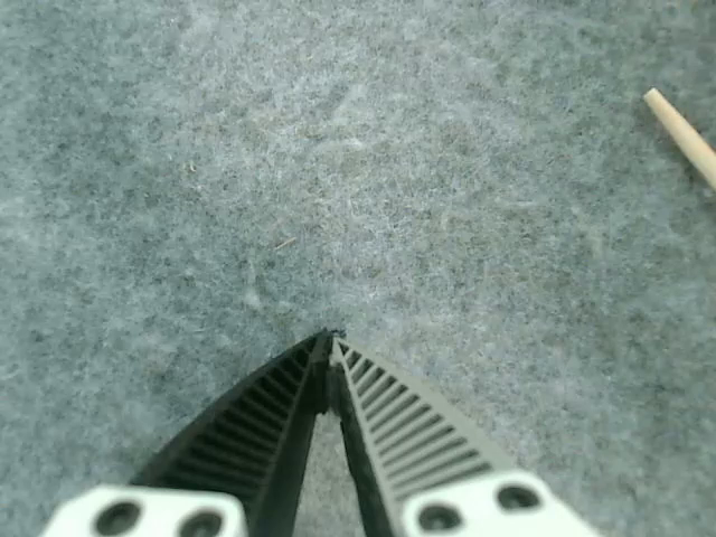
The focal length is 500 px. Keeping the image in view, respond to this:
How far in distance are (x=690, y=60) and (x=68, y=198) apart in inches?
7.06

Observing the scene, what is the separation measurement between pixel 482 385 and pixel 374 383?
1.61 inches

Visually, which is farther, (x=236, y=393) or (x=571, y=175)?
(x=571, y=175)

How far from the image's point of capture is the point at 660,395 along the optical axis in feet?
0.437

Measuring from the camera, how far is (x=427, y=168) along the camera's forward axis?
0.140 m

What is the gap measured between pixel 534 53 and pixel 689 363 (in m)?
0.094

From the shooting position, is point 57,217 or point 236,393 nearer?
point 236,393

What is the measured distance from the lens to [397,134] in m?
0.142

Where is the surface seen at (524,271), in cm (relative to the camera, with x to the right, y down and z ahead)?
(4.5, 0.1, 13.7)

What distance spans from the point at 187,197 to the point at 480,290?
8.4cm

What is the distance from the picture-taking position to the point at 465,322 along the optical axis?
0.136 meters

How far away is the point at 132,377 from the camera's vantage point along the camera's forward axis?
0.135 metres

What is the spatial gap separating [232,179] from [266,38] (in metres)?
0.042

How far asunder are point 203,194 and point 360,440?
8.4 centimetres

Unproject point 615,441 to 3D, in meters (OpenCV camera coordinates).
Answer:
(0.067, 0.045, 0.132)

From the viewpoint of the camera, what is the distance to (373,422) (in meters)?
0.092

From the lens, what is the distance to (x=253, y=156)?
141 millimetres

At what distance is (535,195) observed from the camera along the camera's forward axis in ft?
0.457

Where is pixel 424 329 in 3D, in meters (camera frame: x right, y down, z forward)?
(0.018, 0.017, 0.136)

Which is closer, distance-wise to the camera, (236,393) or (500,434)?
(236,393)

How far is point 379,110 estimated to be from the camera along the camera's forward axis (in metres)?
0.143
